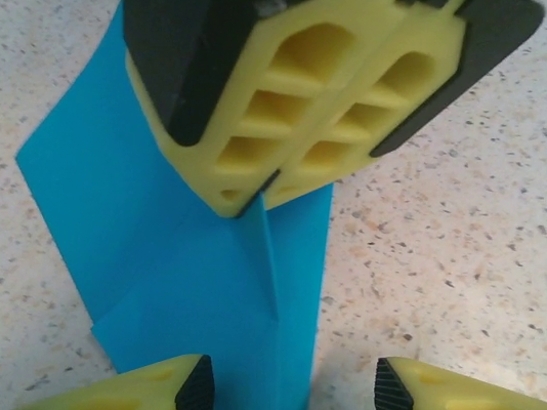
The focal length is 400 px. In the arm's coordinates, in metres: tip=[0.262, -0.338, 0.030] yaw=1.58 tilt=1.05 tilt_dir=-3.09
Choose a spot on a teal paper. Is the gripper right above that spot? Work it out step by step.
Teal paper: pixel (173, 279)
Going straight down, the gripper lands at: (299, 393)
Offset right in the picture ≈ -0.039 m
Offset up in the picture ≈ 0.032 m
Picture right, in the arm's axes = (cos(yaw), sin(yaw)) = (cos(1.58), sin(1.58)) = (-0.009, 1.000)
Picture up, in the arm's axes = (-sin(yaw), cos(yaw)) = (-1.000, -0.009)
Move = offset right × picture right + offset up × picture up = -0.039 × (-0.009, 1.000) + 0.032 × (-1.000, -0.009) = (-0.032, -0.039) m
Target = tip + move = (0.262, -0.338) + (-0.032, -0.039) = (0.230, -0.377) m
Distance to move = √((-0.032)² + (-0.039)²) = 0.050 m
Lined up (within 0.02 m)? 0.050 ≥ 0.02, so no
